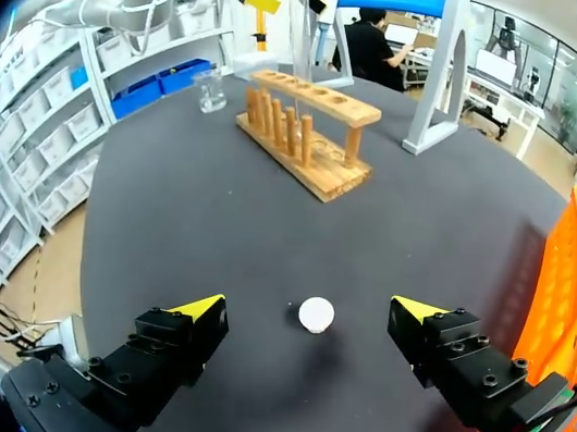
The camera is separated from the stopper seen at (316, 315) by 13.2 centimeters.
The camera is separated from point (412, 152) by 27.9 centimeters.
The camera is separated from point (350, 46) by 132.0 centimeters.
